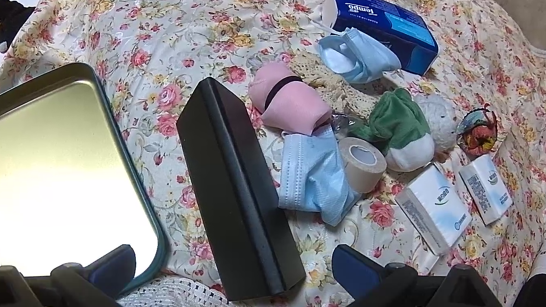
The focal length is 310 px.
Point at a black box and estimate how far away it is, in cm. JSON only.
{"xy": [237, 189], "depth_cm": 20.0}
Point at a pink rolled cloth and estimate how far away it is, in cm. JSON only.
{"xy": [286, 100], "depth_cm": 25.2}
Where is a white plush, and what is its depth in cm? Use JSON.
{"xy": [437, 120], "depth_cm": 26.3}
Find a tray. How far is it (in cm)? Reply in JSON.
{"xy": [57, 165], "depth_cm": 31.2}
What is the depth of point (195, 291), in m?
0.249
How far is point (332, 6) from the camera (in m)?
0.341
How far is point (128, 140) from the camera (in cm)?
30.4
